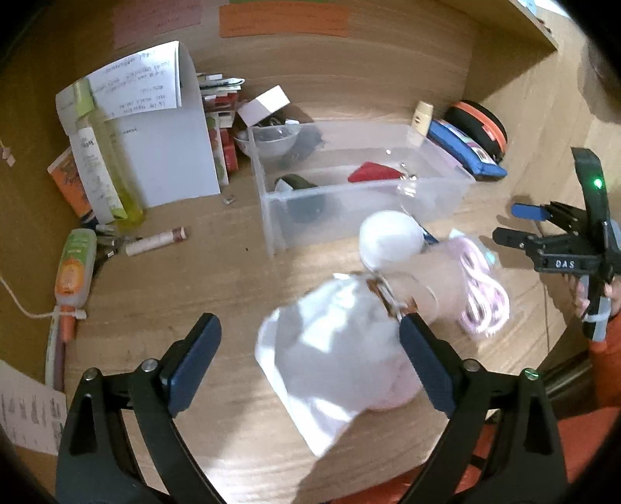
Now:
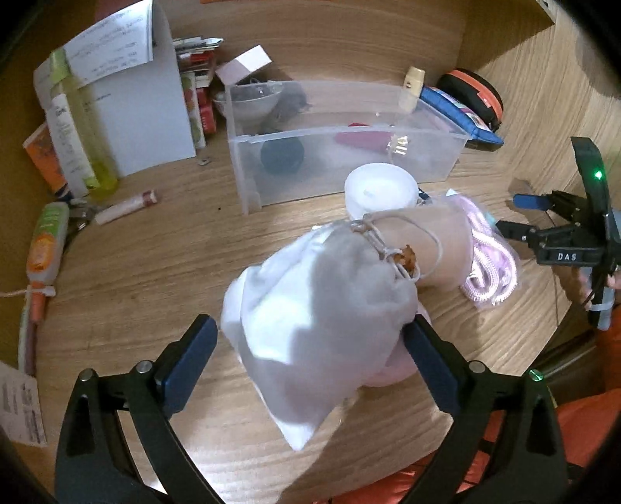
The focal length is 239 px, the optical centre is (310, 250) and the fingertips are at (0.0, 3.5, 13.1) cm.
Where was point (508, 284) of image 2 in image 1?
[500, 318]
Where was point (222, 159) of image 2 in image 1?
[245, 198]
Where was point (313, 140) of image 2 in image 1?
[333, 194]
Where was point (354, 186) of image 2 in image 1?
[367, 235]
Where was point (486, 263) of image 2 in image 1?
[481, 299]
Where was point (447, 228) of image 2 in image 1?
[444, 277]
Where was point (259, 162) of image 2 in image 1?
[286, 213]
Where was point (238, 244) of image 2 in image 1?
[266, 284]
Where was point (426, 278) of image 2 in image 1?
[425, 318]
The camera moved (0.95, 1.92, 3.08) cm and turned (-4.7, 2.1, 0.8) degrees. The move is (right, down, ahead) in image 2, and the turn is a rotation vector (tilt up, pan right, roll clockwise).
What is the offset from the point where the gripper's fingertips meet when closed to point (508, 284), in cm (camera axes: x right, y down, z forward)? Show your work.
In image 1: (500, 318)
Lens distortion: too large to triangulate
Depth: about 15.7 cm
Right of the camera: about 17.6 cm
Down from the camera: about 3.1 cm
Offset = (right, down, depth) - fingertips = (17.6, 3.1, 15.7) - (0.0, 3.5, 13.1) = (17.6, -0.4, 2.6) cm
Between the fingers? no
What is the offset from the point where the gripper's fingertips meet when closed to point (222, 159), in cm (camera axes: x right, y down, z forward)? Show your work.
In image 1: (245, 198)
Lens distortion: too large to triangulate
Depth: about 26.2 cm
Right of the camera: about -10.8 cm
Down from the camera: about -11.1 cm
Offset = (right, down, depth) - fingertips = (-10.8, -11.1, 26.2) - (0.0, 3.5, 13.1) = (-10.8, -14.6, 13.1) cm
Between the fingers? no
